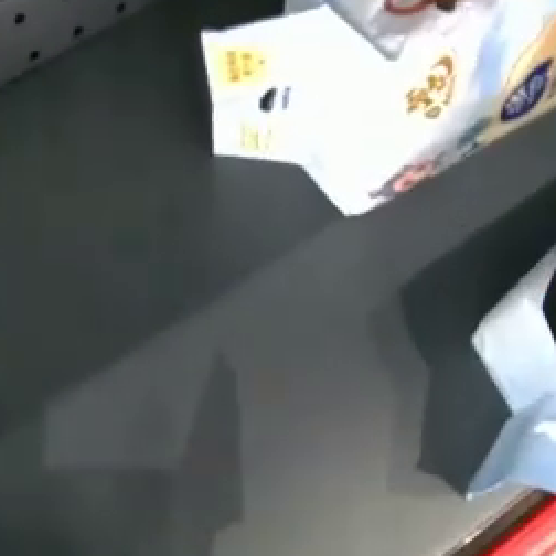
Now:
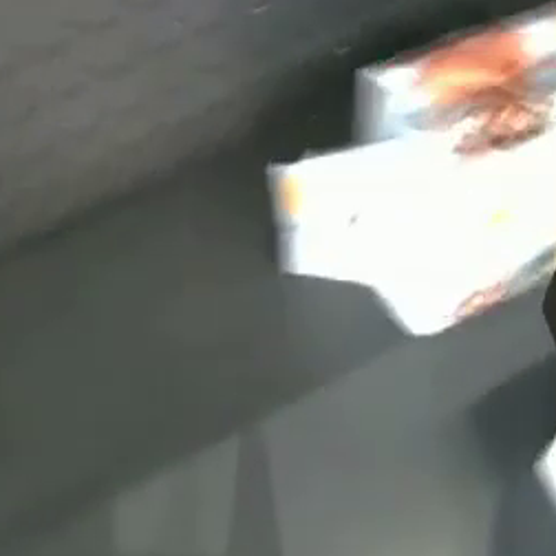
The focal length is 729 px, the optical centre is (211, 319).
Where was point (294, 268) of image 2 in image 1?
[223, 148]
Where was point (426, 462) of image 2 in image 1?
[362, 345]
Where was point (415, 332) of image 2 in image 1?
[346, 212]
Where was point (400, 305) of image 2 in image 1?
[329, 185]
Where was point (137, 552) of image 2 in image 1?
[75, 461]
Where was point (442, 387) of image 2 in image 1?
[375, 268]
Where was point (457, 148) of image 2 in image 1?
[387, 8]
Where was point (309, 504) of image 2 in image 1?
[248, 397]
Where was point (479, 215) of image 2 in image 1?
[413, 84]
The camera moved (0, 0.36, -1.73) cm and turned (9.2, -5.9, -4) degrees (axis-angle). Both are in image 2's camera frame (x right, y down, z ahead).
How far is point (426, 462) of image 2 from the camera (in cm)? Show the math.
Same point in image 1: (362, 345)
Lens distortion: small
Corrected for the turn = (362, 345) rotated by (-9.2, 5.9, 4) degrees = (440, 480)
Disparity in y = 480 − 462 = 18 px
Pixels from centre = 480 − 319 = 161 px
Depth = (focal length × move down − pixels from centre × move ahead) ÷ disparity = (729 × 0.36 − 161 × (-1.73)) ÷ 18 = (262.44 − (-278.53)) ÷ 18 = 540.97 ÷ 18 = 30.1 cm
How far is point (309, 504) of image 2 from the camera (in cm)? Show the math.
Same point in image 1: (248, 397)
Lens distortion: small
Corrected for the turn = (248, 397) rotated by (-9.2, 5.9, 4) degrees = (316, 525)
Disparity in y = 525 − 504 = 21 px
Pixels from centre = 525 − 319 = 206 px
Depth = (focal length × move down − pixels from centre × move ahead) ÷ disparity = (729 × 0.36 − 206 × (-1.73)) ÷ 21 = (262.44 − (-356.38)) ÷ 21 = 618.82 ÷ 21 = 29.5 cm
